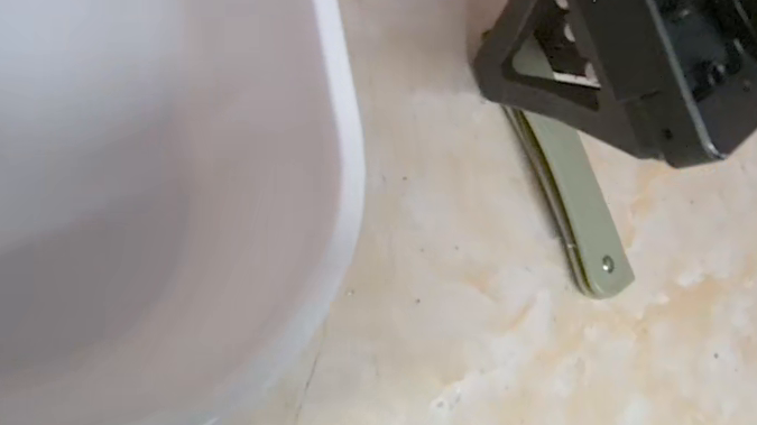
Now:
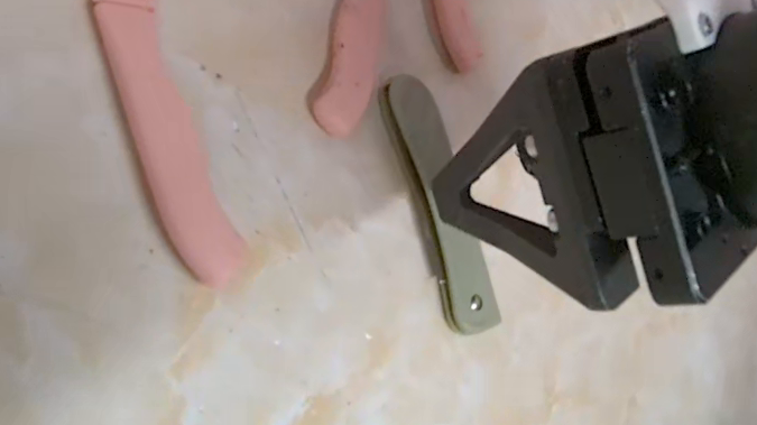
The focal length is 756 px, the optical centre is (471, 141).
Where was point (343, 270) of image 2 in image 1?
[734, 200]
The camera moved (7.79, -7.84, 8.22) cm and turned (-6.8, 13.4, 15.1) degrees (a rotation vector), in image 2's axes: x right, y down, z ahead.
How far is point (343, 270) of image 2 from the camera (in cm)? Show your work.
In image 1: (734, 200)
Lens distortion: small
Corrected for the turn = (734, 200) rotated by (6.8, -13.4, -15.1) degrees = (544, 65)
Shift in y = 65 - 270 = -205 px
Pixels from centre = 65 - 141 = -76 px
Depth = (focal length * move down - pixels from centre * move ahead) / shift = (756 * (-7.84) - (-76) * 8.22) / (-205) = (-5927.04 - (-624.72)) / (-205) = -5302.32 / (-205) = 25.9 cm
